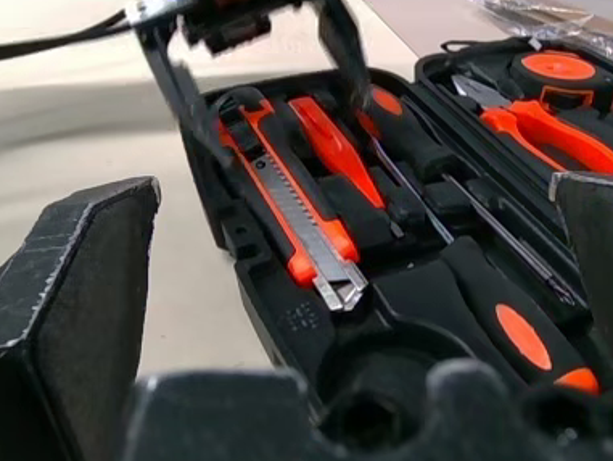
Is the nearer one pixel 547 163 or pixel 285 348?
pixel 285 348

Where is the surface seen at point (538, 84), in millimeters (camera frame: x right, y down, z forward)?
(143, -90, 381)

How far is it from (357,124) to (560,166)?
110 mm

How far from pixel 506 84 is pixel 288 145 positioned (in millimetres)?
161

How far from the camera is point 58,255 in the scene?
0.224ft

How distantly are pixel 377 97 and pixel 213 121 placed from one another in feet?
0.324

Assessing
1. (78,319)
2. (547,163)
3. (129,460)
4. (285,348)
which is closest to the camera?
(129,460)

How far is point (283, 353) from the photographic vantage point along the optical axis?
0.239m

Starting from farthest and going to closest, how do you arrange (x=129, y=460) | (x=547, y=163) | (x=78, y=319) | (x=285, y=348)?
1. (x=547, y=163)
2. (x=285, y=348)
3. (x=78, y=319)
4. (x=129, y=460)

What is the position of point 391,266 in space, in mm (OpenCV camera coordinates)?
(38, 15, 281)

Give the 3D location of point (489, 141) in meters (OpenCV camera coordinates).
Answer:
(0.098, -0.048, 0.334)

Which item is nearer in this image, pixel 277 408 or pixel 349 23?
pixel 277 408

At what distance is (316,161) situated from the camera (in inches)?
13.18

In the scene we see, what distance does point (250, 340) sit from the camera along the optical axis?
295mm

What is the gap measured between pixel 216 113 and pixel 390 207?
0.109 m

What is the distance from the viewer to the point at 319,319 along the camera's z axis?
0.813ft

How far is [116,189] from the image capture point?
0.090 meters

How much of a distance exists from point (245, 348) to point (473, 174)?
0.143m

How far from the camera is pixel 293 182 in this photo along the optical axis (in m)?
0.303

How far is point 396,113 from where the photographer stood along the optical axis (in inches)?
13.87

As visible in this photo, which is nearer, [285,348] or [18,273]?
[18,273]

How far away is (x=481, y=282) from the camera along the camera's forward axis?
26.1 cm

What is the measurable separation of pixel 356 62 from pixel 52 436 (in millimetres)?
296
